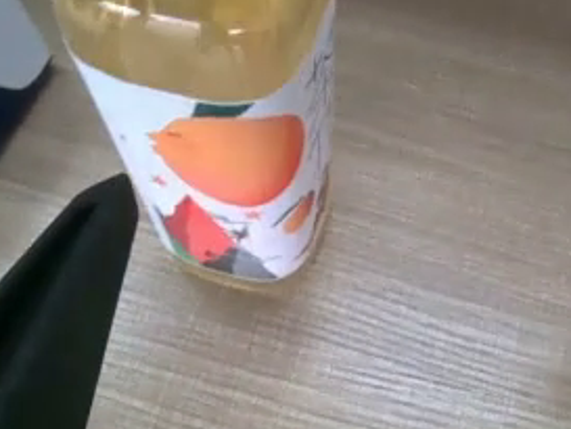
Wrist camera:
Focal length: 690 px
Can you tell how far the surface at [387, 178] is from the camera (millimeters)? About 283mm
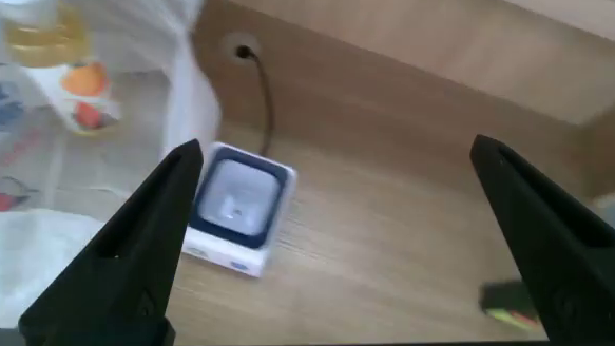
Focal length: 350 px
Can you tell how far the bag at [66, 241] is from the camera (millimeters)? About 269mm
